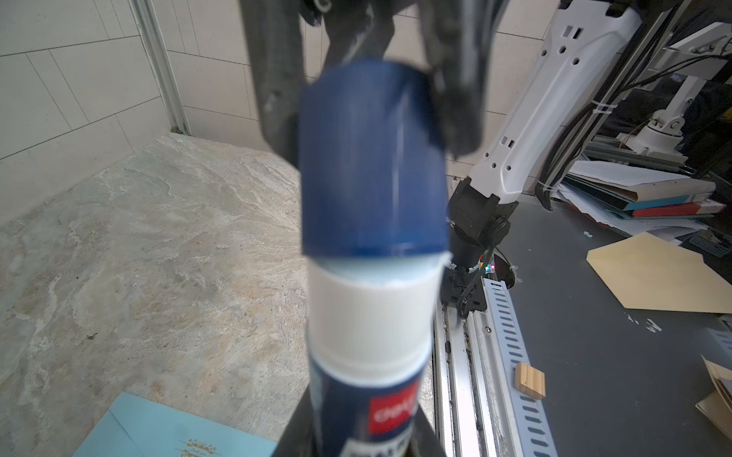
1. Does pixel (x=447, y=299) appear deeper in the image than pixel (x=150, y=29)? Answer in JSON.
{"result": false}
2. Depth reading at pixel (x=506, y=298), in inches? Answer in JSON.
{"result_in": 17.4}
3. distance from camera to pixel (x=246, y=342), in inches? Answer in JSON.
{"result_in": 13.3}
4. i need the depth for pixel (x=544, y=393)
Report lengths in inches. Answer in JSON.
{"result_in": 13.4}
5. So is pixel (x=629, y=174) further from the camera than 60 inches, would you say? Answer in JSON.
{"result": false}
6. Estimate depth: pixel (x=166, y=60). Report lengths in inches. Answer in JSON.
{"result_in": 25.5}
